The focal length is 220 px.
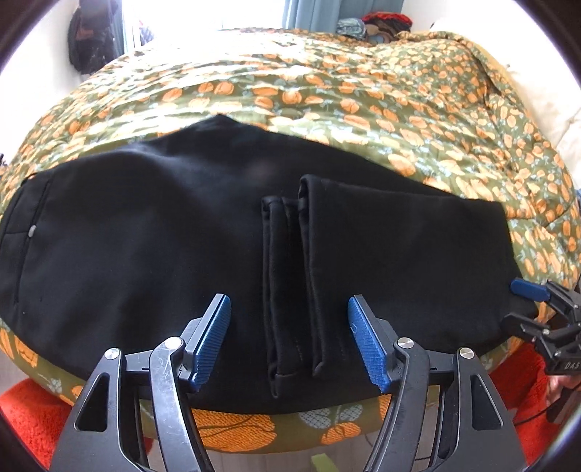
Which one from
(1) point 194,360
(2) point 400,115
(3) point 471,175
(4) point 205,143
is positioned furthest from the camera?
(2) point 400,115

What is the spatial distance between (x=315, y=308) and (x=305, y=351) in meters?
0.024

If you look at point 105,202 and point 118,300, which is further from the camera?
point 105,202

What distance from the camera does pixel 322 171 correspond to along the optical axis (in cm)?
18.6

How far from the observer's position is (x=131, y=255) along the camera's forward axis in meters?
0.122

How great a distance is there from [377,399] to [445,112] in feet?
2.289

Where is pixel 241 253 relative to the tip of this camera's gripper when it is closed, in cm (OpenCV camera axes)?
(-2.9, -2.7, 0.7)

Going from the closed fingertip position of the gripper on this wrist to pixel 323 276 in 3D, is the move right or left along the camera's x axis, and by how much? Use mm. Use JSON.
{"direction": "right", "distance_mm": 20}

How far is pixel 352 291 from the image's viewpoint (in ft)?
0.410

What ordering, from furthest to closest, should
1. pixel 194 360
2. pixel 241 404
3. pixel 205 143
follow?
1. pixel 205 143
2. pixel 241 404
3. pixel 194 360

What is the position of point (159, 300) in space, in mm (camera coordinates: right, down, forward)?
(-76, 36, 114)

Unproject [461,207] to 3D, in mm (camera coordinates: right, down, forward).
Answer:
(175, -33, 174)

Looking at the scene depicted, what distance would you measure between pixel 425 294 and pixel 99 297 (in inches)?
8.78

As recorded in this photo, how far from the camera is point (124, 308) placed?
106 millimetres

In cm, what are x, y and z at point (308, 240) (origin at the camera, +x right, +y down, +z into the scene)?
(1.2, 0.0, 13.0)

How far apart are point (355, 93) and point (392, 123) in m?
0.094

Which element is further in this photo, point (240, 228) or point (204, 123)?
point (204, 123)

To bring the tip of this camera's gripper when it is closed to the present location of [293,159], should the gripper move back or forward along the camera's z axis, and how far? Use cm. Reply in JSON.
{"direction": "forward", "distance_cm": 5.9}

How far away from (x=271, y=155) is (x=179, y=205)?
0.092 m

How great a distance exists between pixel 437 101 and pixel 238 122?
66.7 centimetres

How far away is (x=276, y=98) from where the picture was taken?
31.2 cm

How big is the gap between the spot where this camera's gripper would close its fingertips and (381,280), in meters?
0.061

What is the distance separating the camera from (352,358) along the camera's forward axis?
0.344 feet

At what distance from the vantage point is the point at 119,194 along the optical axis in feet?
0.445

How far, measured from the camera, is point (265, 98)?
304mm

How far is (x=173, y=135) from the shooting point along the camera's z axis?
0.184 m

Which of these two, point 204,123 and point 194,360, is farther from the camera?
point 204,123
